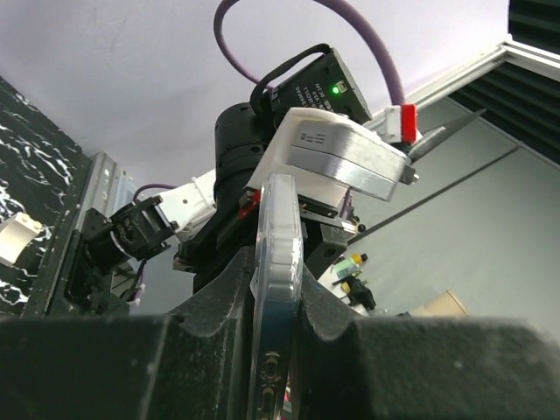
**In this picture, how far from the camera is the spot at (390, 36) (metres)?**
Approximately 0.717 metres

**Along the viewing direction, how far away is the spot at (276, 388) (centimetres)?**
Approximately 9.2 centimetres

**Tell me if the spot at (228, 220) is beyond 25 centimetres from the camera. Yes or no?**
No

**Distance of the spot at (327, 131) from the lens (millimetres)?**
Approximately 149 millimetres

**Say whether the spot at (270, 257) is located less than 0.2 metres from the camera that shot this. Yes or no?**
Yes

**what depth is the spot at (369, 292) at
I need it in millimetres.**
Approximately 2594 millimetres

